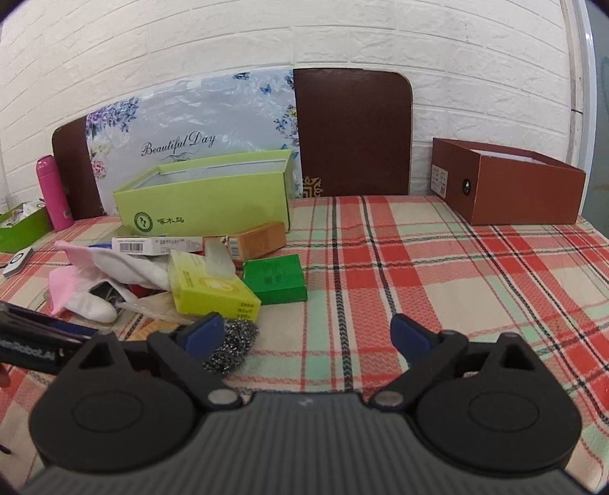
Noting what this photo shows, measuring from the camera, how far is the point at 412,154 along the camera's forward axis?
49.2cm

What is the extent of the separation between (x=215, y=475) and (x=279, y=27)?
1.912 ft

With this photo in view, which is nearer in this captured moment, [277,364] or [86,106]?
[277,364]

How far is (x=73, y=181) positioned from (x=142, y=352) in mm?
737

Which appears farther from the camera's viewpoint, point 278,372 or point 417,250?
point 417,250

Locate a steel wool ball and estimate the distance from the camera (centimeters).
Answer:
[232,344], 19.4 centimeters

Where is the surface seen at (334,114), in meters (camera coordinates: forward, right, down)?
(0.465, 0.051, -0.239)

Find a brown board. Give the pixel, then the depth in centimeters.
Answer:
(354, 133), 48.0 centimeters

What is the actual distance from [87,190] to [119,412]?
2.394 feet

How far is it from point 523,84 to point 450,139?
26.1 cm

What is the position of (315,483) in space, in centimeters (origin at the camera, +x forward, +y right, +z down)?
(3.4, 0.2, 3.8)

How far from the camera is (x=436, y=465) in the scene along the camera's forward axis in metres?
0.035

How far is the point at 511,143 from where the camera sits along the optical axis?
0.480 meters

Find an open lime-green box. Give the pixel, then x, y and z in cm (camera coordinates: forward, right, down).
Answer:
[205, 198], at (37.3, -14.0, -6.8)

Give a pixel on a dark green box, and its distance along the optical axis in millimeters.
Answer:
(275,278), 283 millimeters

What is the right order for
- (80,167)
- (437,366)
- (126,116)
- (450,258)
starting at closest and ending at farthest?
(437,366), (450,258), (126,116), (80,167)

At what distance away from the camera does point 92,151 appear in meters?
0.487

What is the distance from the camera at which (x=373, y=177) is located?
1.695ft

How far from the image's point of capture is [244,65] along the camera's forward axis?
1.456ft

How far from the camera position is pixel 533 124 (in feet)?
1.477

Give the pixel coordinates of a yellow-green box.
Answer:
(209,289)

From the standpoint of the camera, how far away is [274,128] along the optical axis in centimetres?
47.9

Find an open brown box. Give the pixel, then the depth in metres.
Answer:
(510, 182), 0.340 metres
